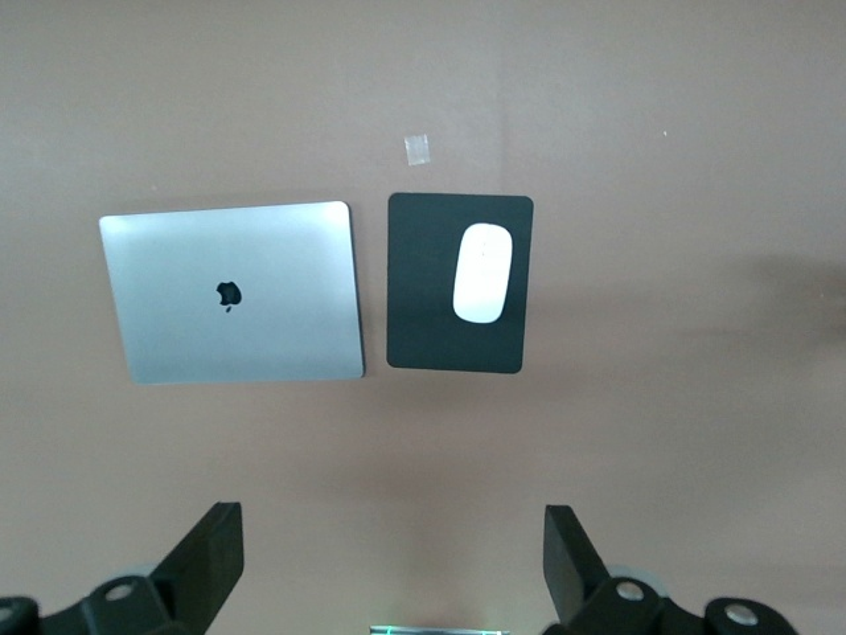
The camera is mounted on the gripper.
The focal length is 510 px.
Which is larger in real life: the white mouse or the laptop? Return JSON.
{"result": "laptop"}

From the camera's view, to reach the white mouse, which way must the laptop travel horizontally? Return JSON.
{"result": "right"}

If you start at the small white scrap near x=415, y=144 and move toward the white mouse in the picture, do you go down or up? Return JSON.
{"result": "down"}

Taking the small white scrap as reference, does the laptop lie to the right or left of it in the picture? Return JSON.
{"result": "left"}

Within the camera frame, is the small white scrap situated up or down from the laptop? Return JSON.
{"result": "up"}

